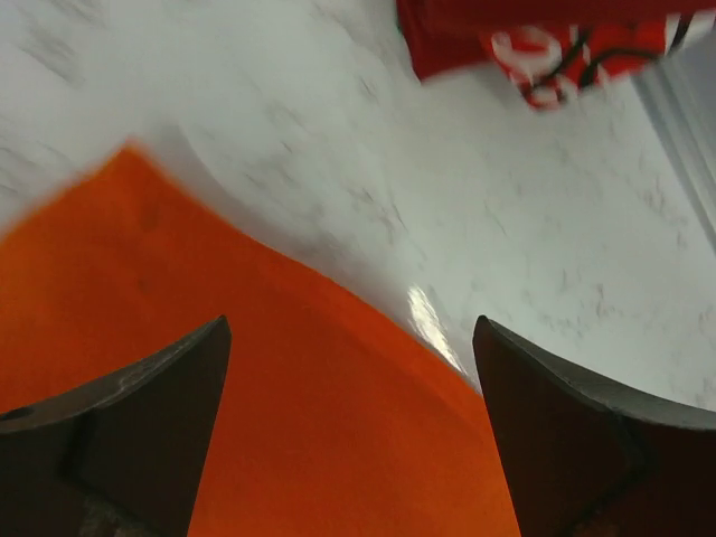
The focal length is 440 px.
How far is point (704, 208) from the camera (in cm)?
33.9
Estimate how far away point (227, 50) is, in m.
0.348
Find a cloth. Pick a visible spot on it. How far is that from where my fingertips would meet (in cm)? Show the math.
Where the fingertips would meet: at (350, 330), depth ≈ 14.9 cm
Cloth: at (557, 47), depth ≈ 25.7 cm
Forward = object depth − fingertip depth = 25.7 − 14.9 = 10.8 cm
Right of the fingertips ≈ 12.2 cm
Down from the fingertips ≈ -15.3 cm
Straight-line distance = √(forward² + right² + down²) = √(10.8² + 12.2² + (-15.3)²) = 22.4 cm
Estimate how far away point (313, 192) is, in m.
0.346
